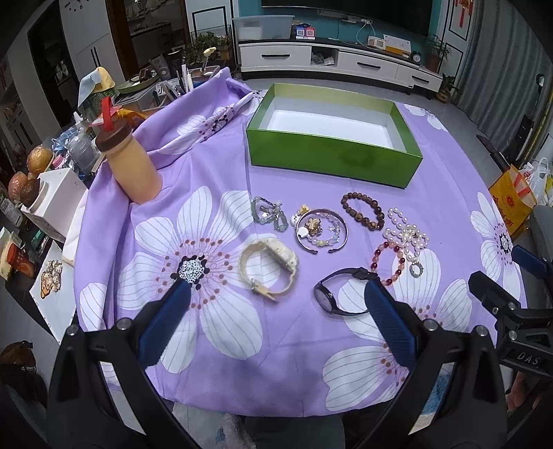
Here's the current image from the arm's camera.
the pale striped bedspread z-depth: No pale striped bedspread in this image.
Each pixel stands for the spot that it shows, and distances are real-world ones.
dist point x=281, y=370 to point x=142, y=257: 9 in.
point x=434, y=116/point x=362, y=80 farther from lens: Point x=362, y=80.
